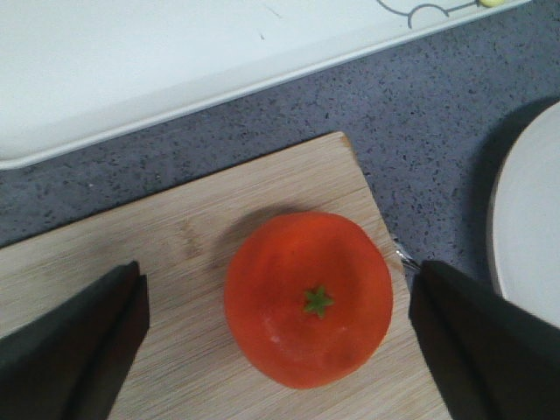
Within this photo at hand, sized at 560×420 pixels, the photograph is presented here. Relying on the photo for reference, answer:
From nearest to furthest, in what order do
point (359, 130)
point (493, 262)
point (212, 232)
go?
point (212, 232) < point (493, 262) < point (359, 130)

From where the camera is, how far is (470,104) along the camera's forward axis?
278mm

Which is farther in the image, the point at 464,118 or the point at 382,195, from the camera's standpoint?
the point at 464,118

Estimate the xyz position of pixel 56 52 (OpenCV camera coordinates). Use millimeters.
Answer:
(-116, -71, 224)

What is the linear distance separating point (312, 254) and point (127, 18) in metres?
0.168

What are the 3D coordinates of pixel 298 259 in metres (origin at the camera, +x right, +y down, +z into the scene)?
(0.007, 0.026, 0.164)

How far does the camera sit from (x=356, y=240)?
173 mm

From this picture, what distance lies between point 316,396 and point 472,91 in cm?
20.9

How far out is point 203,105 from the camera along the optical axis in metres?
0.225

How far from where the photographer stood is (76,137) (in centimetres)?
21.5

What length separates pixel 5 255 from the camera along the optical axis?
0.186 m

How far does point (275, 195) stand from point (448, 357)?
5.39 inches

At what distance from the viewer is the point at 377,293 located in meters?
0.166

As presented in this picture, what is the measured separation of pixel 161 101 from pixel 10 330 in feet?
0.415

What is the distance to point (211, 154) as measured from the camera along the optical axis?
232 millimetres

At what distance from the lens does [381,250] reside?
226 mm

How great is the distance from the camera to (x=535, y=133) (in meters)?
0.255

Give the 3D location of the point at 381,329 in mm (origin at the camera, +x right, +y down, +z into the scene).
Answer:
(39, 54, 166)

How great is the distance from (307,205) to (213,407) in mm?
104

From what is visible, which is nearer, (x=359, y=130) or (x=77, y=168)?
(x=77, y=168)

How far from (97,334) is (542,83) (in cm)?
31.6

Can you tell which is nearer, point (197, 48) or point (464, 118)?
point (197, 48)

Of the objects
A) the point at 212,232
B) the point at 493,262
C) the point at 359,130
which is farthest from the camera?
the point at 359,130
